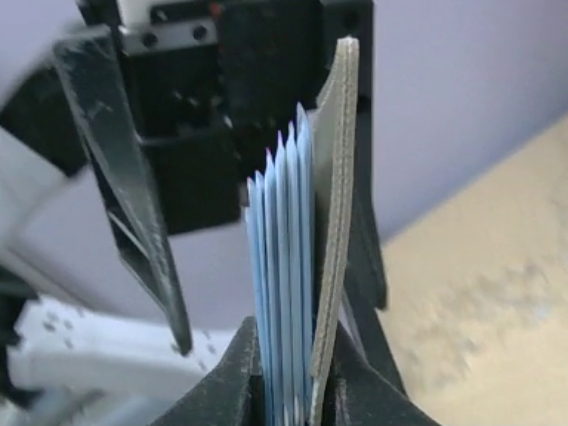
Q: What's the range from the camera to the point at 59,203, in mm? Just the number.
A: 727
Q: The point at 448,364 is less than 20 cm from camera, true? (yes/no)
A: No.
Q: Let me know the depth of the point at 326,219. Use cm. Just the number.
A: 10.4
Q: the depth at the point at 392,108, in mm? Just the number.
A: 693
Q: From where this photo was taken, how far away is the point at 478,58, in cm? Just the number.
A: 66.8
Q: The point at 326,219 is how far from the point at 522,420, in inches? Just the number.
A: 17.4
